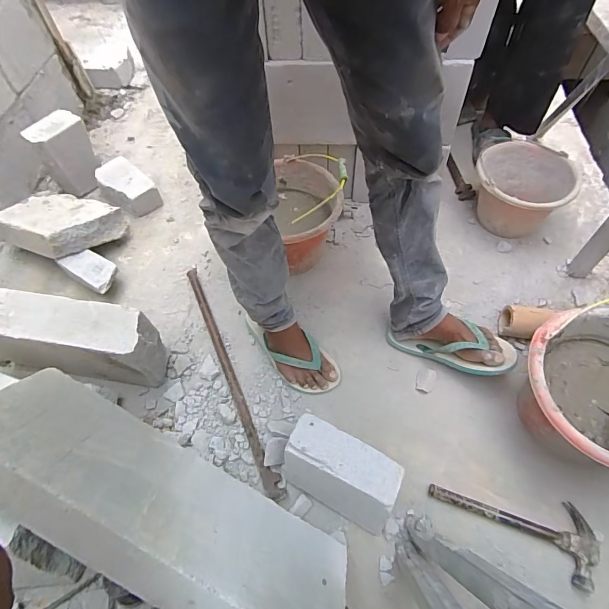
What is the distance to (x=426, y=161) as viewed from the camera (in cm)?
58.2

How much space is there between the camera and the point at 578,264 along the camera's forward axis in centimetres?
97.4

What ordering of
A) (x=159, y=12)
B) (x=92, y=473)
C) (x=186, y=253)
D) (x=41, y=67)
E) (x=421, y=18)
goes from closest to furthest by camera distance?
(x=159, y=12)
(x=421, y=18)
(x=92, y=473)
(x=186, y=253)
(x=41, y=67)

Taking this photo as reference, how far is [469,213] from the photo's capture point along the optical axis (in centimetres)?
112.0

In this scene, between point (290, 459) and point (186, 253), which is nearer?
point (290, 459)

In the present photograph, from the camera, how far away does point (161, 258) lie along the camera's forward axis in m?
1.083

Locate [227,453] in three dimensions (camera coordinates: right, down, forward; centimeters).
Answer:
(-15.2, 29.4, 78.5)

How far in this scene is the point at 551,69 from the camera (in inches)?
38.52

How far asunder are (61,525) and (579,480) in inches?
34.04

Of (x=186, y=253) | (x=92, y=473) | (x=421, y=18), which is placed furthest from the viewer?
(x=186, y=253)

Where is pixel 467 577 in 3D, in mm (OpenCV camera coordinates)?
(218, 367, 535)

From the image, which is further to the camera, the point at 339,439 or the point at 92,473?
the point at 339,439

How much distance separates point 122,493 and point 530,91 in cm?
128.9

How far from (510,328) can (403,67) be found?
0.608 m

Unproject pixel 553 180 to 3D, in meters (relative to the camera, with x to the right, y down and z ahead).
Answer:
(0.623, -0.311, 0.997)

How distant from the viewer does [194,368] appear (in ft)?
2.959

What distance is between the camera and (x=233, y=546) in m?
0.573

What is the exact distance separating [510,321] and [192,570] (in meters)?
0.765

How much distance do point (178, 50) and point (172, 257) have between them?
705 millimetres

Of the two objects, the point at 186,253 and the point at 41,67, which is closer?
the point at 186,253

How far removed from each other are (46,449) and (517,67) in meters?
1.314

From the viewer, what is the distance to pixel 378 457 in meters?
0.664

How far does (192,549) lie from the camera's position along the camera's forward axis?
0.531 m
